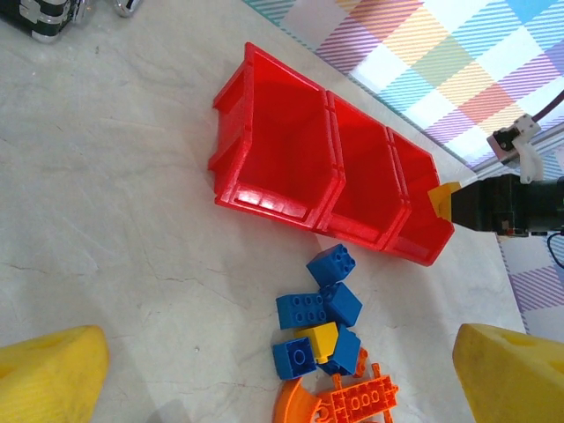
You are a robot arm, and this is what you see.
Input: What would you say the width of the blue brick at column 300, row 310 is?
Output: 0.031 metres
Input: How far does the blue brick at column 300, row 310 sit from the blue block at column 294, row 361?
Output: 0.051 metres
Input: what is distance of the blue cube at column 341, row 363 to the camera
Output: 0.342 metres
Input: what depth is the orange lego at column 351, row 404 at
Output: 0.335 metres
